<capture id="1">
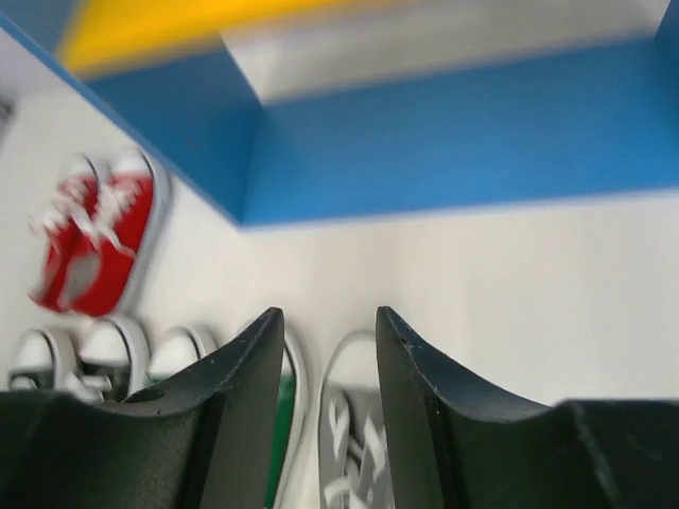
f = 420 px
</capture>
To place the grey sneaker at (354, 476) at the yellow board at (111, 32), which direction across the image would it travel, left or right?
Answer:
left
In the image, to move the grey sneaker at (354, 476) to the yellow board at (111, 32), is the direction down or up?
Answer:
up
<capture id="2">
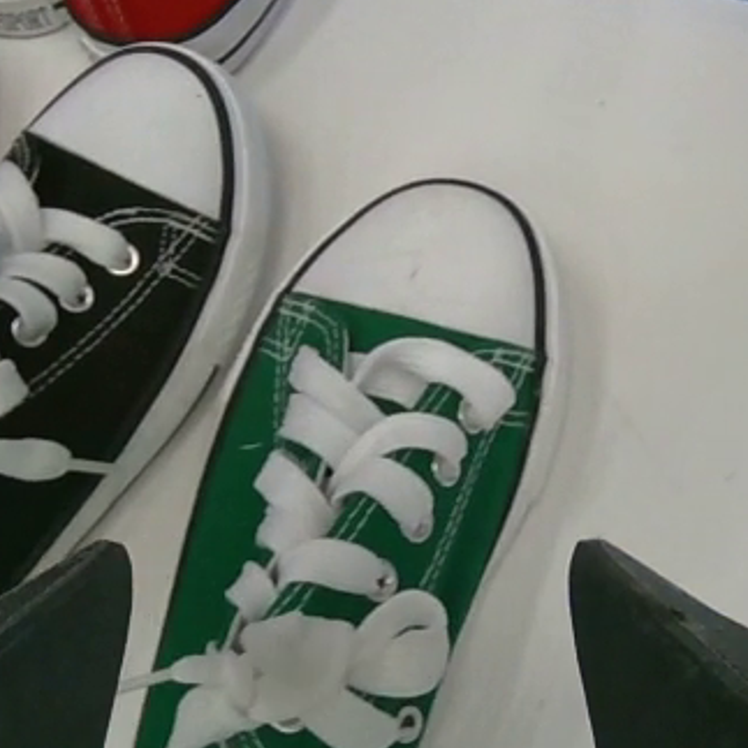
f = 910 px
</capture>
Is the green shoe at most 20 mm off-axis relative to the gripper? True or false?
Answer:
false
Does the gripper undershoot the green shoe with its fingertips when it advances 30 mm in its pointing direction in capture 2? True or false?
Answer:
true
